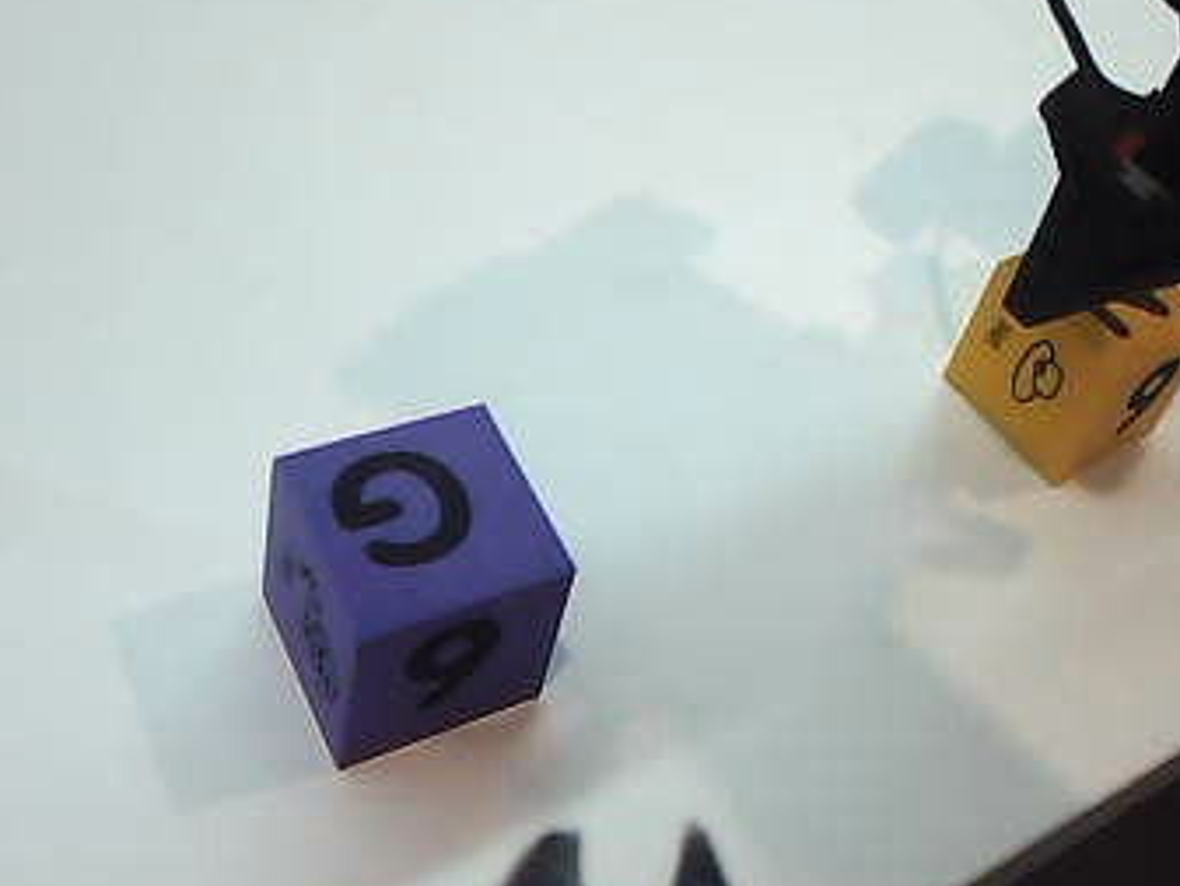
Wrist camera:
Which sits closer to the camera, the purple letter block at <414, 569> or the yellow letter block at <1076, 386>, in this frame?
purple letter block
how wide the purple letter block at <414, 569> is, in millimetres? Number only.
67
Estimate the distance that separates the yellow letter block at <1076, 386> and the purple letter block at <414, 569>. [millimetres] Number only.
204
